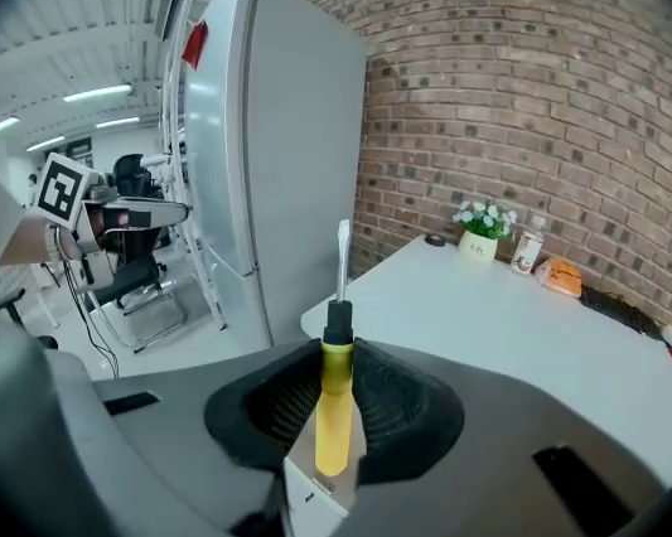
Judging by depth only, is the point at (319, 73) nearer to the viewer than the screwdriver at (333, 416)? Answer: No.
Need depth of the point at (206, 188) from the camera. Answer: 49.8 centimetres.
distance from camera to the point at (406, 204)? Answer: 72.8 centimetres.
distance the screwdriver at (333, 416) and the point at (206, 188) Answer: 65.7 centimetres.
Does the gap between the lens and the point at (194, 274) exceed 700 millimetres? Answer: Yes.
